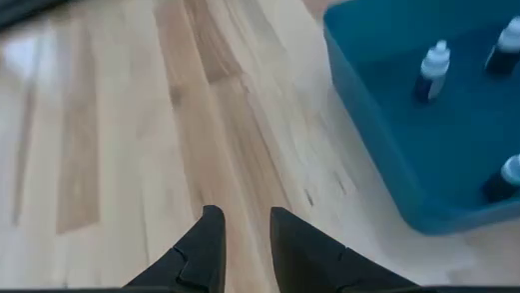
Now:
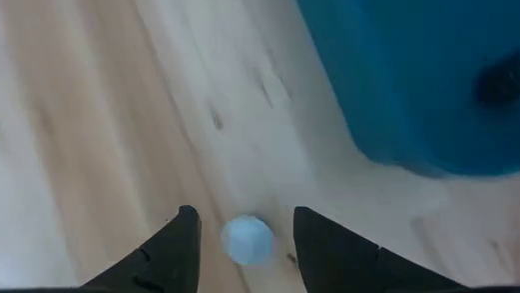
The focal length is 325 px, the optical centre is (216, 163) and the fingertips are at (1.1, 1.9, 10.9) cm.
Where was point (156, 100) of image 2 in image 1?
[271, 185]
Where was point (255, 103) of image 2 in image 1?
[335, 192]
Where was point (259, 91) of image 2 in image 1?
[337, 185]
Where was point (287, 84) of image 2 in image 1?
[356, 182]
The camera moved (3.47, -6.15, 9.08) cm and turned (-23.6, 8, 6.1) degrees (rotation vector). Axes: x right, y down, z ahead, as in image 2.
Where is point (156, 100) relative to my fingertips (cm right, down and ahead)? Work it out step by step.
Same point in image 1: (271, 185)
Lens distortion: small
With the camera's turn undone = (271, 185) rotated by (23.6, -8, -6.1) degrees = (221, 43)
Parallax in x = 221 − 156 = 65 px
Pixels from centre = 221 − 216 = 5 px
Depth = (focal length × move right − pixels from centre × move ahead) / parallax = (325 × 3.47 − 5 × 9.08) / 65 = (1127.75 − 45.4) / 65 = 1082.35 / 65 = 16.7 cm
Right of the camera = (x − centre x) × depth / focal length = (156 − 216) × 16.7 / 325 = -3.1 cm
Down from the camera = (y − centre y) × depth / focal length = (100 − 163) × 16.7 / 325 = -3.2 cm
From the fingertips = (right, down, depth) − fingertips = (-3.1, -3.2, 16.7) − (1.1, 1.9, 10.9) = (-4.2, -5.1, 5.8) cm
Would closing now pinch that exact spot? no
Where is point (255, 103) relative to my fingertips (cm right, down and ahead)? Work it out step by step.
Same point in image 1: (335, 192)
Lens distortion: small
With the camera's turn undone = (335, 192) rotated by (23.6, -8, -6.1) degrees = (286, 45)
Parallax in y = 45 − 103 = -58 px
Pixels from centre = 45 − 163 = -118 px
Depth = (focal length × move down − pixels from centre × move ahead) / parallax = (325 × (-6.15) − (-118) × 9.08) / (-58) = (-1998.75 − (-1071.44)) / (-58) = -927.31 / (-58) = 16.0 cm
Right of the camera = (x − centre x) × depth / focal length = (255 − 216) × 16.0 / 325 = 1.9 cm
Down from the camera = (y − centre y) × depth / focal length = (103 − 163) × 16.0 / 325 = -3.0 cm
From the fingertips = (right, down, depth) − fingertips = (1.9, -3.0, 16.0) − (1.1, 1.9, 10.9) = (0.8, -4.9, 5.1) cm
Would closing now pinch that exact spot? no
